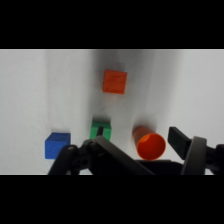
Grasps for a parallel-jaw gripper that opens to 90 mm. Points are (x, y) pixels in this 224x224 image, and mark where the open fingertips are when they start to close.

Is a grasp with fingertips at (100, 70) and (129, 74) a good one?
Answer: Yes

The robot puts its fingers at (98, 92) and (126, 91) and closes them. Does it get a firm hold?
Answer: Yes

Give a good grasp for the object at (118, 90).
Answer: [[99, 80], [127, 84]]

